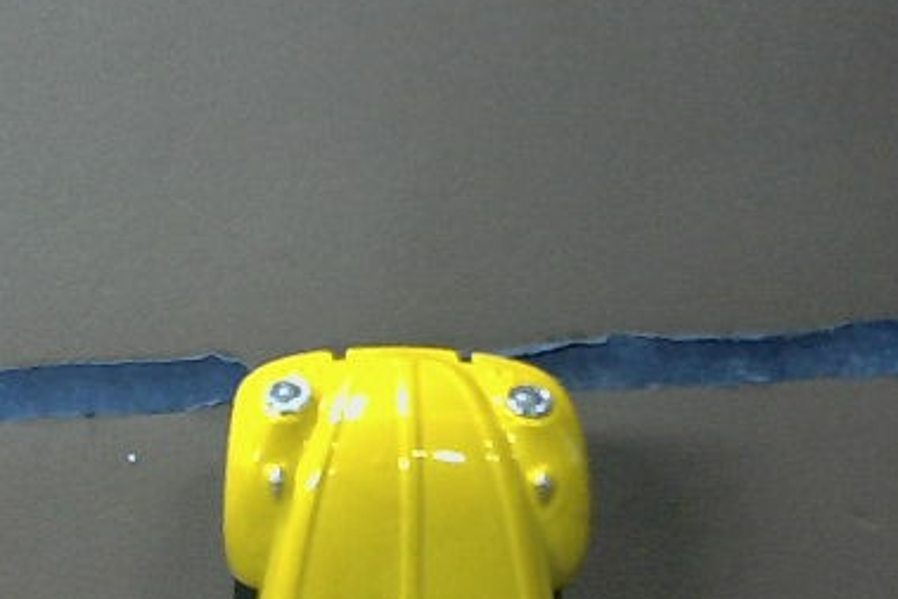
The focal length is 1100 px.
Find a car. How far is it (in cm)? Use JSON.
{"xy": [403, 484], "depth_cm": 13.7}
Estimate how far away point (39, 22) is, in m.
0.21
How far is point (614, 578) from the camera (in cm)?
18.3
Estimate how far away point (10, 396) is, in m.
0.20
